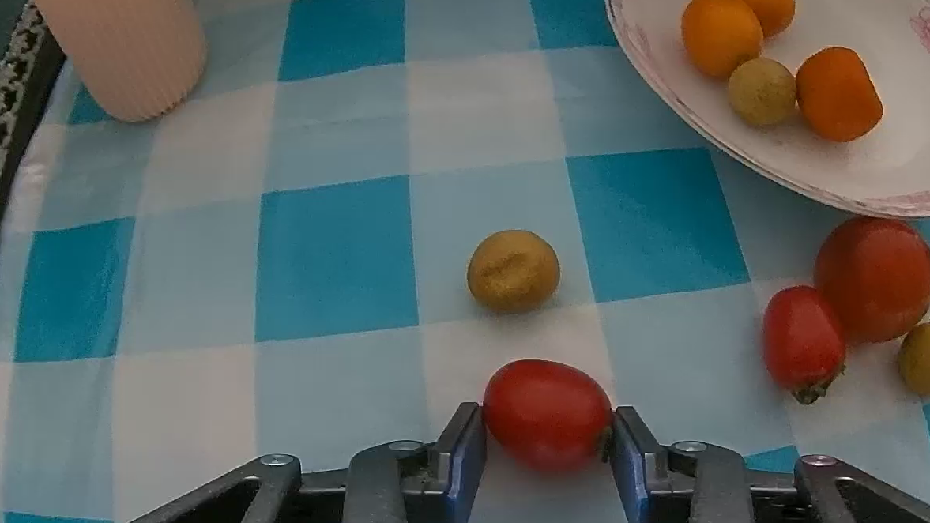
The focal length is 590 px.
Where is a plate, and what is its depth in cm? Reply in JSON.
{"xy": [909, 169], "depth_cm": 20.8}
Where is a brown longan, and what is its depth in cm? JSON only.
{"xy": [512, 272], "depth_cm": 17.0}
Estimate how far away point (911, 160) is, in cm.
21.1
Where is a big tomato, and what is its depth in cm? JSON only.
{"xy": [875, 278], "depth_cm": 16.5}
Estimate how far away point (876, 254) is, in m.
0.17
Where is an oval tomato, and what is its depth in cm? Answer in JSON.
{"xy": [547, 414], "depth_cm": 14.0}
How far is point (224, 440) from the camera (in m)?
0.16
